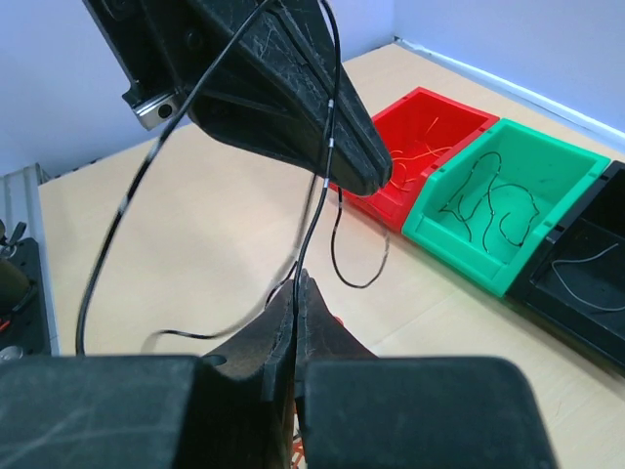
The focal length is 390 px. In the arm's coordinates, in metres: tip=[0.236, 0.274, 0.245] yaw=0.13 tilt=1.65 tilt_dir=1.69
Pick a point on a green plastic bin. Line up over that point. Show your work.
Green plastic bin: at (482, 214)
Going straight down, the gripper lands at: (336, 456)
Gap right in the picture ~ 0.185 m
Gap up in the picture ~ 0.245 m
Picture right, in the arm's axes = (cos(yaw), sin(yaw)) = (cos(0.13), sin(0.13)) = (0.992, 0.130)
Picture up, in the arm's axes = (-sin(yaw), cos(yaw)) = (-0.130, 0.992)
Move = gap right * picture right + gap up * picture up = 0.185 * (0.992, 0.130) + 0.245 * (-0.130, 0.992) = (0.152, 0.267) m
New position = tip + move = (0.236, 0.274) + (0.152, 0.267) = (0.388, 0.541) m
Distance to move = sqrt(0.152**2 + 0.267**2) = 0.307 m
Lined up already (within 0.02 m)? 0.307 >= 0.02, so no
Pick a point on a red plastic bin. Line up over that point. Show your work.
Red plastic bin: at (424, 129)
Going straight down, the gripper lands at: (336, 456)
Gap right in the picture ~ 0.144 m
Gap up in the picture ~ 0.391 m
Picture right, in the arm's axes = (cos(yaw), sin(yaw)) = (cos(0.13), sin(0.13)) = (0.992, 0.130)
Picture up, in the arm's axes = (-sin(yaw), cos(yaw)) = (-0.130, 0.992)
Move = gap right * picture right + gap up * picture up = 0.144 * (0.992, 0.130) + 0.391 * (-0.130, 0.992) = (0.092, 0.407) m
New position = tip + move = (0.236, 0.274) + (0.092, 0.407) = (0.328, 0.681) m
Distance to move = sqrt(0.092**2 + 0.407**2) = 0.417 m
Lined up already (within 0.02 m)? 0.417 >= 0.02, so no
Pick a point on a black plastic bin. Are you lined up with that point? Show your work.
Black plastic bin: at (591, 230)
Going straight down, the gripper lands at: (336, 456)
Gap right in the picture ~ 0.289 m
Gap up in the picture ~ 0.204 m
Picture right, in the arm's axes = (cos(yaw), sin(yaw)) = (cos(0.13), sin(0.13)) = (0.992, 0.130)
Picture up, in the arm's axes = (-sin(yaw), cos(yaw)) = (-0.130, 0.992)
Move = gap right * picture right + gap up * picture up = 0.289 * (0.992, 0.130) + 0.204 * (-0.130, 0.992) = (0.260, 0.240) m
New position = tip + move = (0.236, 0.274) + (0.260, 0.240) = (0.496, 0.514) m
Distance to move = sqrt(0.260**2 + 0.240**2) = 0.354 m
Lined up (within 0.02 m)? 0.354 >= 0.02, so no
